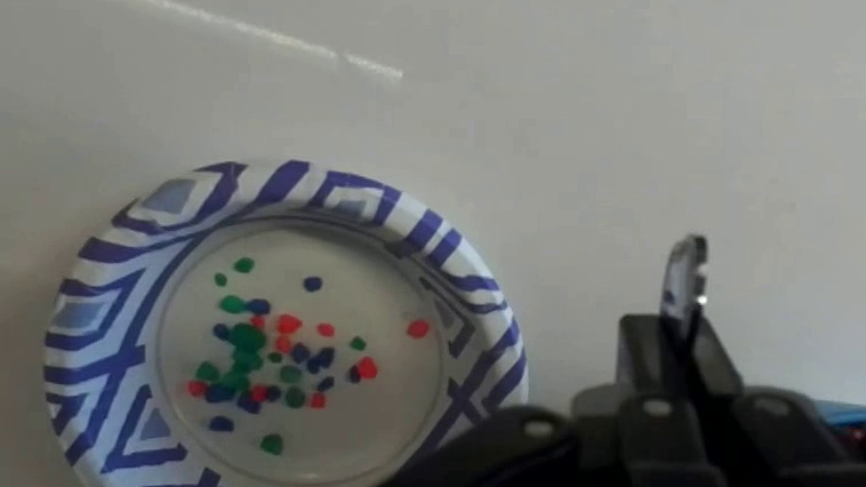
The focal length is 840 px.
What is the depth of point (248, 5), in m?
0.260
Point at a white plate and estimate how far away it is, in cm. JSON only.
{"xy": [86, 366], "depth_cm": 26.0}
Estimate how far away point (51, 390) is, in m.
0.257
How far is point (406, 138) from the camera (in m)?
0.277
